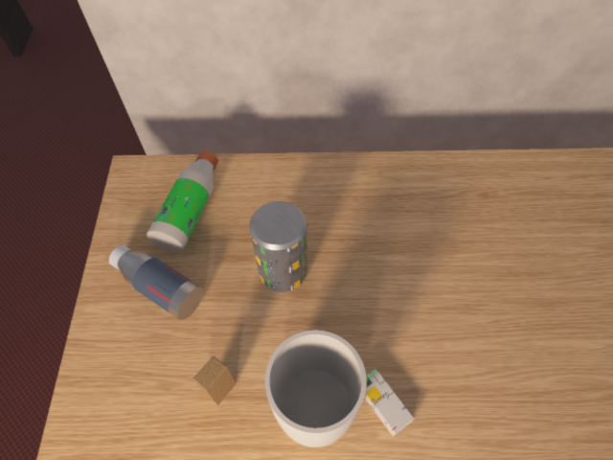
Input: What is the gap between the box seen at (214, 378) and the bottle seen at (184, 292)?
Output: About 8.4 cm
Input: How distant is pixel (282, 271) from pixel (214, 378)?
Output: About 14.6 cm
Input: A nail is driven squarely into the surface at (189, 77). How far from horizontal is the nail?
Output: About 0°
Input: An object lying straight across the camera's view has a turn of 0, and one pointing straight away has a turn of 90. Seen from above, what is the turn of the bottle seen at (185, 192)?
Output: About 73°
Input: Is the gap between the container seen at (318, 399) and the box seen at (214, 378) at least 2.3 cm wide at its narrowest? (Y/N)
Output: Y
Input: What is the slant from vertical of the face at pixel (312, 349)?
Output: About 1°
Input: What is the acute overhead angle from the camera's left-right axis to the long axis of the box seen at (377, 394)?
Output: About 55°
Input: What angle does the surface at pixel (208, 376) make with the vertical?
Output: About 90°
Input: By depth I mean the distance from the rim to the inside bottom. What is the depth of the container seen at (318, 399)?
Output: About 11.7 cm
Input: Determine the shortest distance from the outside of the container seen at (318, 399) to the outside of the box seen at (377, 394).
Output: About 0.8 cm
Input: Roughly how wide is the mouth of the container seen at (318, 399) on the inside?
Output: About 8.8 cm
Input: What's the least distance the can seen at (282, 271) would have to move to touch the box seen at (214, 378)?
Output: About 12.1 cm
